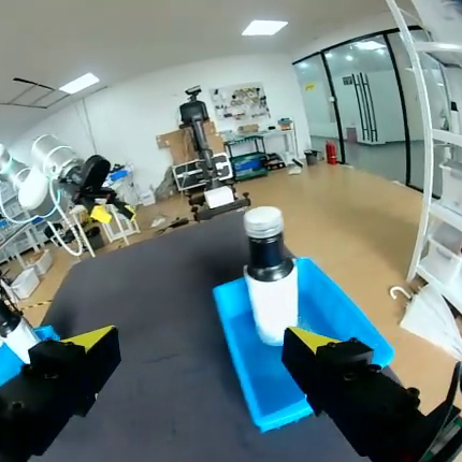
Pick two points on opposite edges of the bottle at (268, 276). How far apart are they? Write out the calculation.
Real size: about 6.3 cm
Endpoints: (246, 281), (296, 270)
Size in the image = sqrt((296 - 246)^2 + (281 - 270)^2) = 51 px
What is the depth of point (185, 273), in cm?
54.4
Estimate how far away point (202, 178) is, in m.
3.524
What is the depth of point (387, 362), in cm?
16.8
